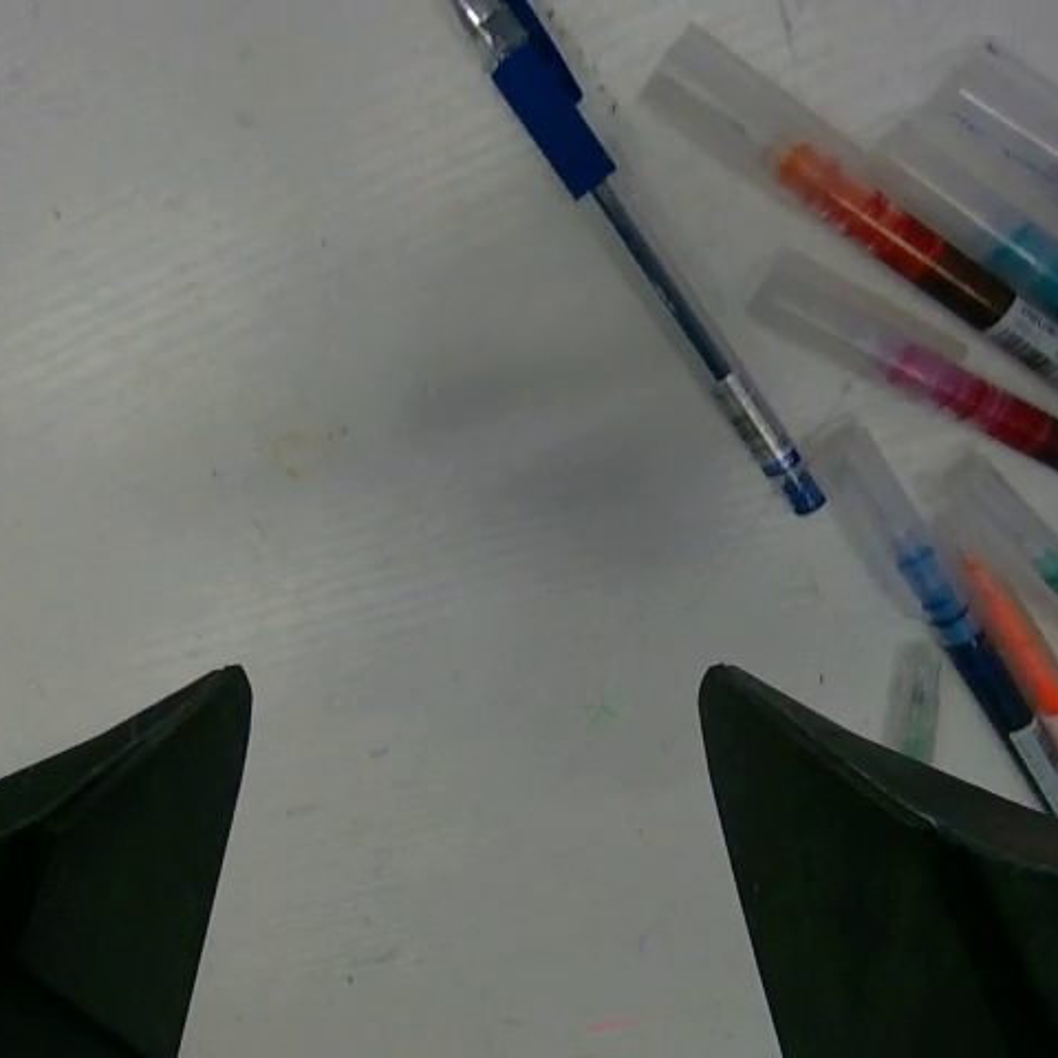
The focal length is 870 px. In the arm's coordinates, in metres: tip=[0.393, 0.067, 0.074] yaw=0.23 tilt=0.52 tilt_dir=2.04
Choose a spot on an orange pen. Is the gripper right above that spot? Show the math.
Orange pen: pixel (1039, 673)
Spot straight below the gripper: (511, 521)
Gap right in the image ≈ 0.124 m
Gap up in the image ≈ -0.030 m
Image right, in the arm's axes = (cos(yaw), sin(yaw)) = (cos(0.23), sin(0.23)) = (0.974, 0.228)
Image up, in the arm's axes = (-sin(yaw), cos(yaw)) = (-0.228, 0.974)
Move = gap right × image right + gap up × image up = 0.124 × (0.974, 0.228) + (-0.030) × (-0.228, 0.974) = (0.128, -0.001) m
Target = tip + move = (0.393, 0.067) + (0.128, -0.001) = (0.521, 0.066) m
Length of the move = √(0.128² + (-0.001)²) = 0.128 m
Lined up (within 0.02 m)? 0.128 ≥ 0.02, so no
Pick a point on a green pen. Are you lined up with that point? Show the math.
Green pen: pixel (1028, 552)
Spot straight below the gripper: (511, 521)
Gap right in the image ≈ 0.117 m
Gap up in the image ≈ -0.002 m
Image right, in the arm's axes = (cos(yaw), sin(yaw)) = (cos(0.23), sin(0.23)) = (0.974, 0.228)
Image up, in the arm's axes = (-sin(yaw), cos(yaw)) = (-0.228, 0.974)
Move = gap right × image right + gap up × image up = 0.117 × (0.974, 0.228) + (-0.002) × (-0.228, 0.974) = (0.114, 0.025) m
Target = tip + move = (0.393, 0.067) + (0.114, 0.025) = (0.507, 0.092) m
Length of the move = √(0.114² + 0.025²) = 0.117 m
Lined up (within 0.02 m)? 0.117 ≥ 0.02, so no
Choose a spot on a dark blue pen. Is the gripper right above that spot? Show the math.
Dark blue pen: pixel (530, 71)
Spot straight below the gripper: (511, 521)
Gap right in the image ≈ 0.004 m
Gap up in the image ≈ 0.095 m
Image right, in the arm's axes = (cos(yaw), sin(yaw)) = (cos(0.23), sin(0.23)) = (0.974, 0.228)
Image up, in the arm's axes = (-sin(yaw), cos(yaw)) = (-0.228, 0.974)
Move = gap right × image right + gap up × image up = 0.004 × (0.974, 0.228) + 0.095 × (-0.228, 0.974) = (-0.018, 0.093) m
Target = tip + move = (0.393, 0.067) + (-0.018, 0.093) = (0.375, 0.160) m
Length of the move = √((-0.018)² + 0.093²) = 0.095 m
Lined up (within 0.02 m)? 0.095 ≥ 0.02, so no
